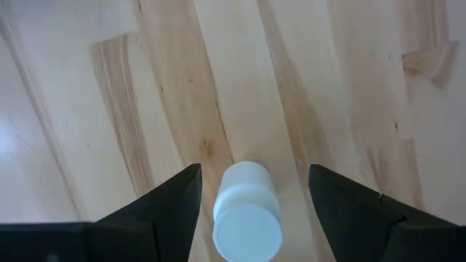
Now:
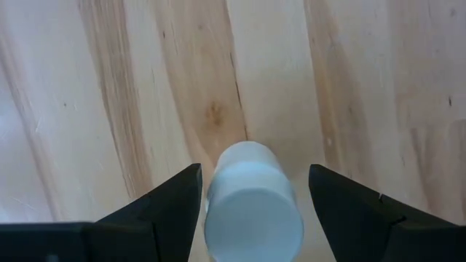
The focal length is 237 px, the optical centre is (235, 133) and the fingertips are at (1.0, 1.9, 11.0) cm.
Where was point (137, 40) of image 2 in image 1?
[141, 94]
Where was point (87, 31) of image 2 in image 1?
[101, 89]
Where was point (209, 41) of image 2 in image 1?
[198, 91]
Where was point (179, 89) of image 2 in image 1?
[176, 129]
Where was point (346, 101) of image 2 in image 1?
[312, 130]
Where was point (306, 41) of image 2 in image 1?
[276, 87]
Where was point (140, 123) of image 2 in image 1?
[148, 159]
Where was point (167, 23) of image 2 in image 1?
[164, 80]
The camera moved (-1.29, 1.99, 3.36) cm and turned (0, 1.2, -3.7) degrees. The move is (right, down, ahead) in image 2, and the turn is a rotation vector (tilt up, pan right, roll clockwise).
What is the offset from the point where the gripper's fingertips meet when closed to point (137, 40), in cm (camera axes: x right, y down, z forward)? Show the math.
In image 1: (141, 94)
Lens distortion: small
With the camera's turn undone = (141, 94) rotated by (0, -1.2, 3.7) degrees = (138, 87)
Parallax in y = 87 − 40 = 47 px
Pixels from centre = 87 − 133 = -46 px
Depth = (focal length × move down − pixels from centre × move ahead) ÷ parallax = (237 × 1.99 − (-46) × 3.36) ÷ 47 = (471.63 − (-154.56)) ÷ 47 = 626.19 ÷ 47 = 13.3 cm
Right of the camera = (x − centre x) × depth ÷ focal length = (137 − 235) × 13.3 ÷ 237 = -5.5 cm
Down from the camera = (y − centre y) × depth ÷ focal length = (40 − 133) × 13.3 ÷ 237 = -5.2 cm
From the fingertips = (right, down, depth) − fingertips = (-5.5, -5.2, 13.3) − (1.0, 1.9, 11.0) = (-6.5, -7.1, 2.3) cm
Between the fingers? no
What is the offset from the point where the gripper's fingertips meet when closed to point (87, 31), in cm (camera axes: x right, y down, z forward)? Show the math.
In image 1: (101, 89)
Lens distortion: small
With the camera's turn undone = (101, 89) rotated by (0, -1.2, 3.7) degrees = (98, 80)
Parallax in y = 80 − 31 = 49 px
Pixels from centre = 80 − 133 = -53 px
Depth = (focal length × move down − pixels from centre × move ahead) ÷ parallax = (237 × 1.99 − (-53) × 3.36) ÷ 49 = (471.63 − (-178.08)) ÷ 49 = 649.71 ÷ 49 = 13.3 cm
Right of the camera = (x − centre x) × depth ÷ focal length = (87 − 235) × 13.3 ÷ 237 = -8.3 cm
Down from the camera = (y − centre y) × depth ÷ focal length = (31 − 133) × 13.3 ÷ 237 = -5.7 cm
From the fingertips = (right, down, depth) − fingertips = (-8.3, -5.7, 13.3) − (1.0, 1.9, 11.0) = (-9.3, -7.6, 2.3) cm
Between the fingers? no
